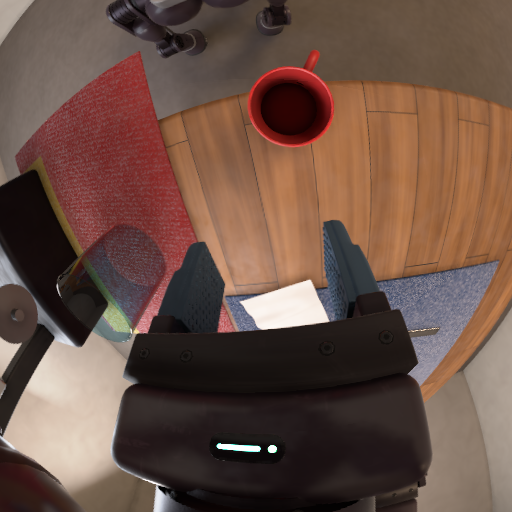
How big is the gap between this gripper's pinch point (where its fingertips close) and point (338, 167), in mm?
250

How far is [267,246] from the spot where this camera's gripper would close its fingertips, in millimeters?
273

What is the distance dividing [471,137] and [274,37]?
903mm

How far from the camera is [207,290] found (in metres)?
0.116

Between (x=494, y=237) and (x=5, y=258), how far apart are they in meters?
1.105

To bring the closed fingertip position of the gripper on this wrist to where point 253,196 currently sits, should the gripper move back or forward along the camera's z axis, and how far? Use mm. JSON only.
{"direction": "forward", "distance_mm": 220}

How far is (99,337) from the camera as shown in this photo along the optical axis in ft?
7.331

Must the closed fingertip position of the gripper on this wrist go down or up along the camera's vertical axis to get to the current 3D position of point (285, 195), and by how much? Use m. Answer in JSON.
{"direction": "up", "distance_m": 0.095}

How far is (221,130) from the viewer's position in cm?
29.4

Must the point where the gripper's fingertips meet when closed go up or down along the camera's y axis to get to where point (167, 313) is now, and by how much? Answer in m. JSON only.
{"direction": "down", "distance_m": 0.024}

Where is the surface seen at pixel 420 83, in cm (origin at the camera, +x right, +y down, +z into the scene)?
(78.6, -82.5, 64.5)

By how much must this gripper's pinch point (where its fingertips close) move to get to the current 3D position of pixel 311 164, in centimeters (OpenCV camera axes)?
(7.5, -13.7, 18.0)

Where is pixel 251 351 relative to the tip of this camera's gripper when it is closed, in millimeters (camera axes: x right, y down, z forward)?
(-9, 28, -69)

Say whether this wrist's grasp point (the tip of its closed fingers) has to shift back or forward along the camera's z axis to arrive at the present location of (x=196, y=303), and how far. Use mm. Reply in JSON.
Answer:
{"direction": "back", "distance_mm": 29}

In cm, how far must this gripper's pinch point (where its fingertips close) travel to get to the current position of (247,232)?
26.4

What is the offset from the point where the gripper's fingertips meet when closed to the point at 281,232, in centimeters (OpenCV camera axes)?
(3.6, -4.1, 25.3)

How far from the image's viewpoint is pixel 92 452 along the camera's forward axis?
1451 millimetres

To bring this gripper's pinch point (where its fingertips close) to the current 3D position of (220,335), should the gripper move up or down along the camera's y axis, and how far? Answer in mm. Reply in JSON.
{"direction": "down", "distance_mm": 25}

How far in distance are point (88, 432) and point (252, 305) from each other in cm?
300.3

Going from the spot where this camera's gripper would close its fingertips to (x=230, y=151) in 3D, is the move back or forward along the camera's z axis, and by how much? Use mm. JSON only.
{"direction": "forward", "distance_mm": 181}
